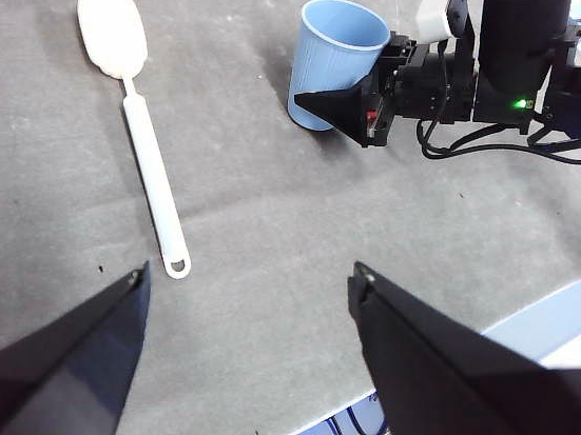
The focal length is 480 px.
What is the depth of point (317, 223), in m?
0.436
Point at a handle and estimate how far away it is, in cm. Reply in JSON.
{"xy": [157, 190], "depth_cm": 37.5}
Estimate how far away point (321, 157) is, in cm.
48.3
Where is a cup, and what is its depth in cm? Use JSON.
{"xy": [352, 50], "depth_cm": 39.3}
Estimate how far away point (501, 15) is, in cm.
33.0
